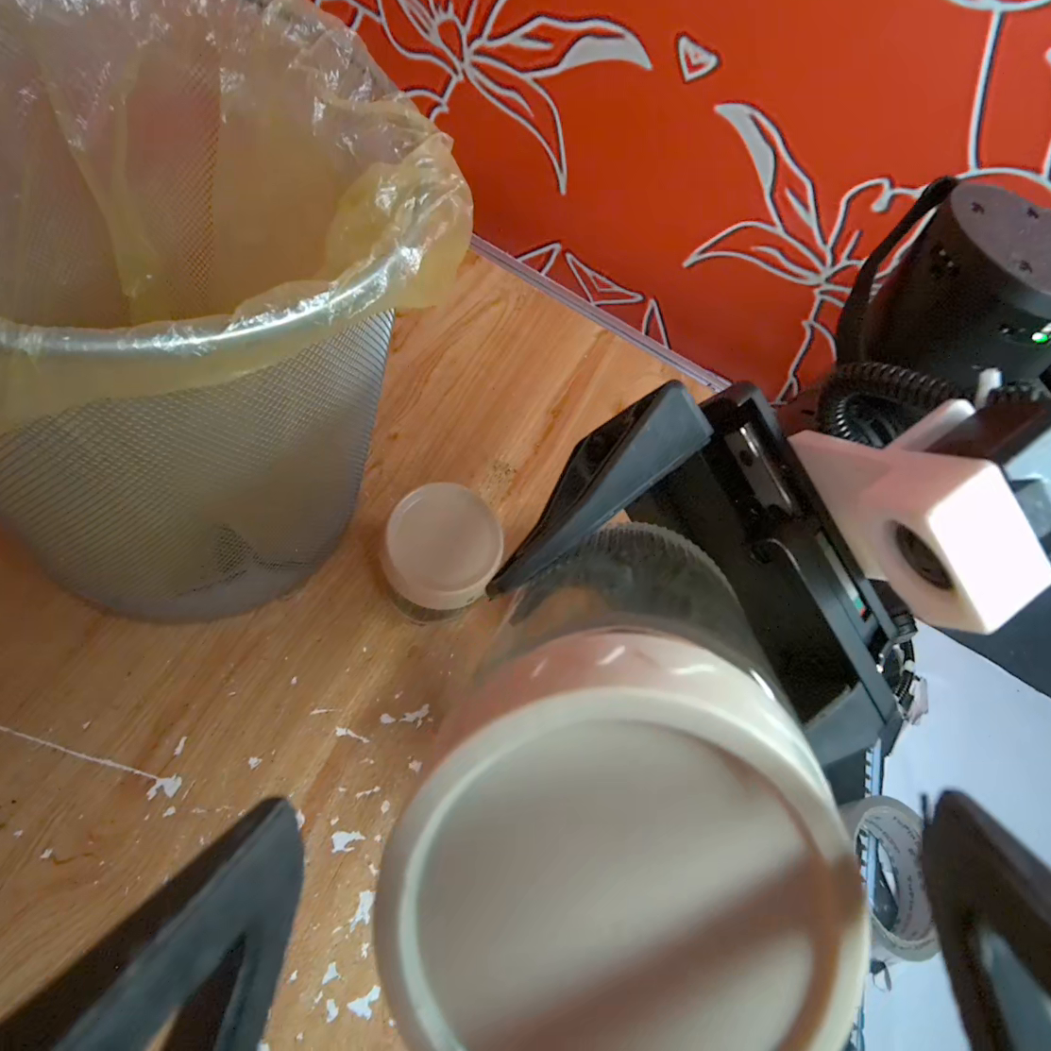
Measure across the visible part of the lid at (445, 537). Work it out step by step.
True size ≈ 8.3 cm
Endpoints: (406, 598), (475, 493)
Size in the image = √((475 − 406)² + (598 − 493)²) = 126 px
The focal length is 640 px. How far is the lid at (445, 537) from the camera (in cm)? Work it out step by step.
Distance from the camera = focal length × true size ÷ size in the image = 640 × 8.3 ÷ 126 = 42.2 cm
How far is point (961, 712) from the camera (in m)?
0.621
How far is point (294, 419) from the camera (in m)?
0.321
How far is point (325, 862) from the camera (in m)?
0.384
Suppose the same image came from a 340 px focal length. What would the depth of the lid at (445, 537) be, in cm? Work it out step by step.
Distance from the camera = focal length × true size ÷ size in the image = 340 × 8.3 ÷ 126 = 22.4 cm
